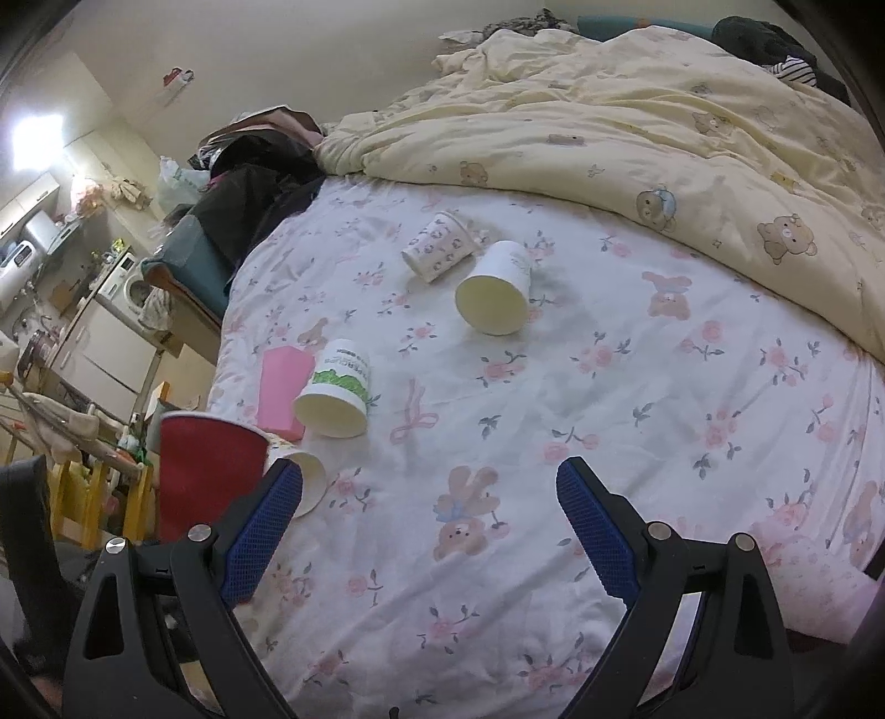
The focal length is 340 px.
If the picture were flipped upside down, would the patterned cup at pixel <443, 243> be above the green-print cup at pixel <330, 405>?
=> no
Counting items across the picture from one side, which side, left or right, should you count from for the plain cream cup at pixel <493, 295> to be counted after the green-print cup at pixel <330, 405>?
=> left
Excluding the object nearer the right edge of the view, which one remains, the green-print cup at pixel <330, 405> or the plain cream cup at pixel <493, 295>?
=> the green-print cup
